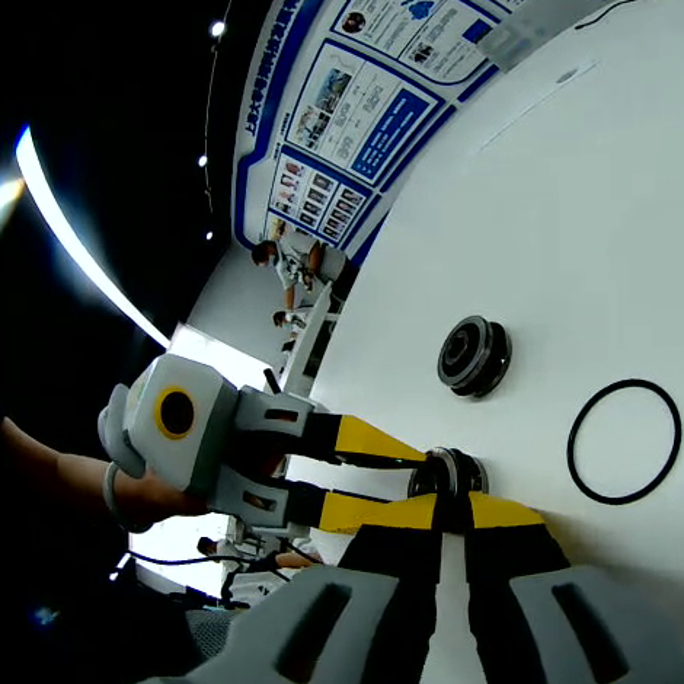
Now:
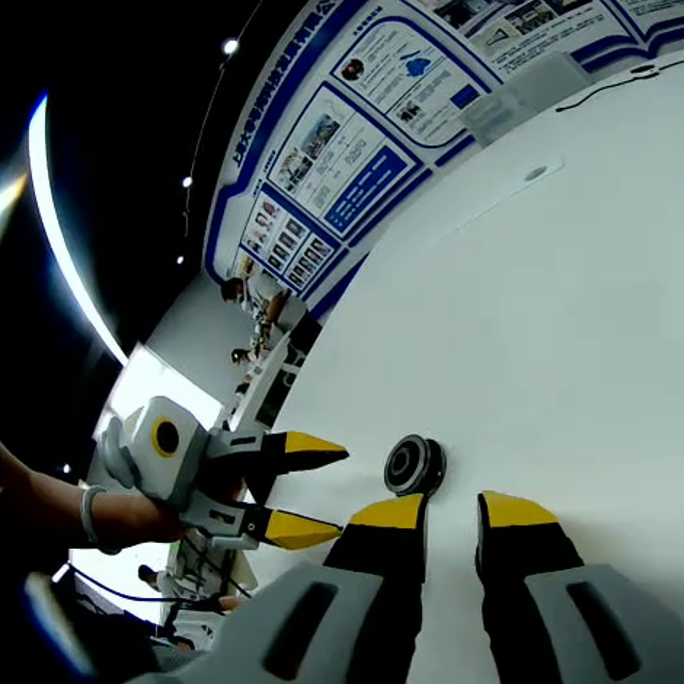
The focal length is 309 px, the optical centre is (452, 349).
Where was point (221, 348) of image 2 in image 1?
[263, 313]
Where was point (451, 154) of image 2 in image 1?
[474, 88]
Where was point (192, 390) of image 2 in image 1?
[238, 357]
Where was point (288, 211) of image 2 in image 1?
[313, 167]
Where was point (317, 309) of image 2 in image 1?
[357, 256]
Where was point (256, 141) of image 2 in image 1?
[267, 109]
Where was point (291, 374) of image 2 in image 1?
[334, 323]
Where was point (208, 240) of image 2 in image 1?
[235, 211]
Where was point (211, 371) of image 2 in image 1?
[256, 336]
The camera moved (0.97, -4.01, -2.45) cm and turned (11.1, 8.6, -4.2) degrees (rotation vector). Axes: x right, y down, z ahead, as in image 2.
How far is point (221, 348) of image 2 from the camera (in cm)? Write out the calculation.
Same point in image 1: (263, 313)
Lens distortion: too large to triangulate
Depth ≈ 365.0 cm
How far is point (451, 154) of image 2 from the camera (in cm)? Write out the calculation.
Same point in image 1: (474, 88)
Lens distortion: too large to triangulate
Depth ≈ 190.0 cm
